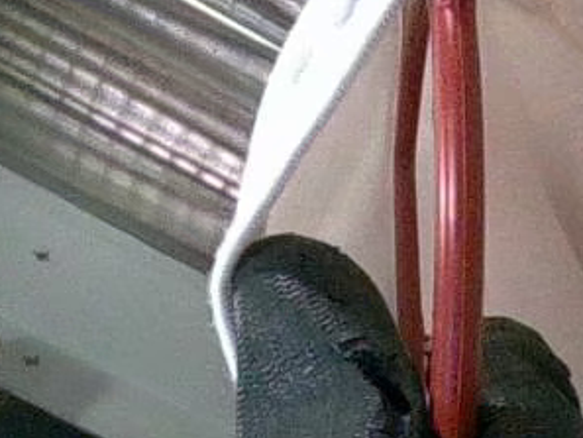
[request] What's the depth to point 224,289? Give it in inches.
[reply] I'd say 3.8 inches.
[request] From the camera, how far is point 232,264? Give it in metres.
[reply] 0.097 metres.
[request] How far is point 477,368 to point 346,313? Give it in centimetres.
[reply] The distance is about 1.4 centimetres.
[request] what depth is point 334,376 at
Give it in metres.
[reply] Close to 0.068 metres.
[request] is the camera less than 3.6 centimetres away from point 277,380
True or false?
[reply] False
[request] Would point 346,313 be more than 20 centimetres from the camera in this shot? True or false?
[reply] False
